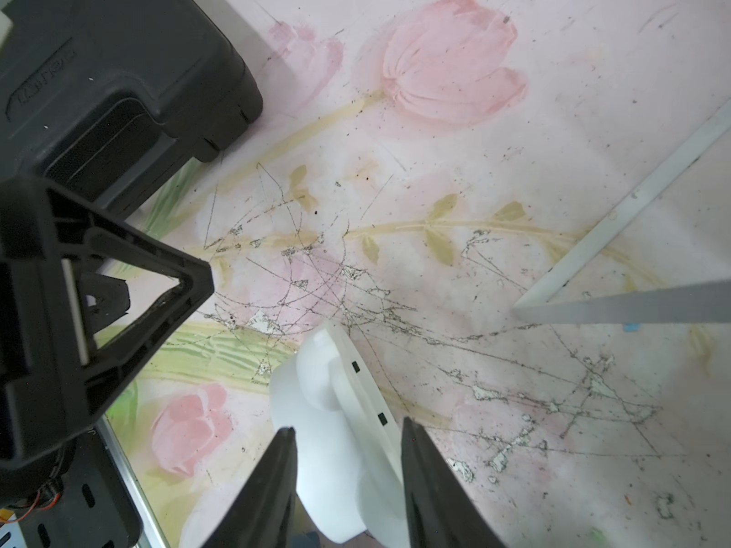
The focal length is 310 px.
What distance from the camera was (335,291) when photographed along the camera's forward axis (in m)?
0.22

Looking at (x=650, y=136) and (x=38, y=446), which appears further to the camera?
(x=650, y=136)

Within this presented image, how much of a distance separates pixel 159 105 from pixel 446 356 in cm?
24.1

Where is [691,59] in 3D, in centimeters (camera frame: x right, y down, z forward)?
(22.4, -13.8, 22.4)

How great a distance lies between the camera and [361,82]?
0.809 feet

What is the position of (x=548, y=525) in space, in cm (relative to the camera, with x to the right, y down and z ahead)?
(10.6, 13.7, 18.9)

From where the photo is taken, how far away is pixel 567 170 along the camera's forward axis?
22.0cm

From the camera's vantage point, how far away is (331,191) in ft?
0.77

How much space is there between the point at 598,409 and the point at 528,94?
0.20 meters

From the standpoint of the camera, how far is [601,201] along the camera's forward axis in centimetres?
21.5

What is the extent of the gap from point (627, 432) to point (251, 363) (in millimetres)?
240

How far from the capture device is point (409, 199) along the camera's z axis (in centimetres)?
22.7

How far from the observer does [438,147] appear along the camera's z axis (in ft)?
0.76

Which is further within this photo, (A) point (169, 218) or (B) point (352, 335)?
(A) point (169, 218)

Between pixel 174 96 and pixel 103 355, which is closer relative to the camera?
pixel 103 355

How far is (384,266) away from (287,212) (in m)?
0.09

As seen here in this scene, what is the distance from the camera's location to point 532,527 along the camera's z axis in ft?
0.62

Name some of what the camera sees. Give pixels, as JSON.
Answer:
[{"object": "white twin-bell clock", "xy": [330, 380]}]
